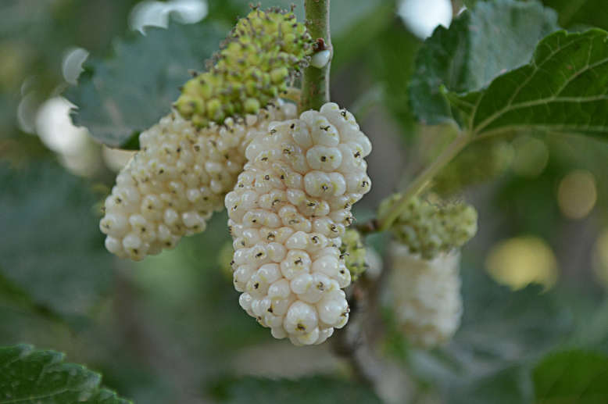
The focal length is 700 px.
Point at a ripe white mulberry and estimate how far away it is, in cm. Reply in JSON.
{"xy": [298, 223], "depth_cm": 7.2}
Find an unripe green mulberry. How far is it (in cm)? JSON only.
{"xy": [247, 68], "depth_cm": 6.4}
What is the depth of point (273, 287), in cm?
6.9
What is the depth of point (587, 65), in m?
0.084
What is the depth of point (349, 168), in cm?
7.3
